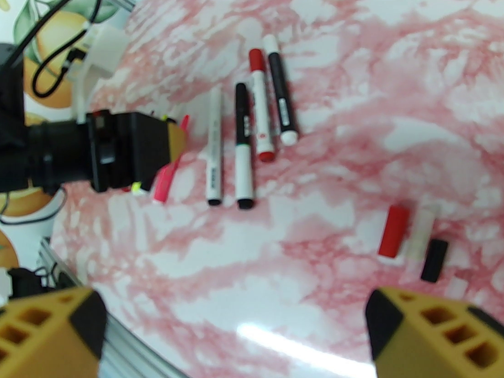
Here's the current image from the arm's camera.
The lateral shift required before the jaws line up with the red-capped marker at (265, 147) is 1.0 in to the right.
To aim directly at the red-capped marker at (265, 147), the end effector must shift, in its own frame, down.
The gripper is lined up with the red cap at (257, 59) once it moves 0.9 in to the right and 1.4 in up.
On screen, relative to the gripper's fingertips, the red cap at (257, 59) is higher.
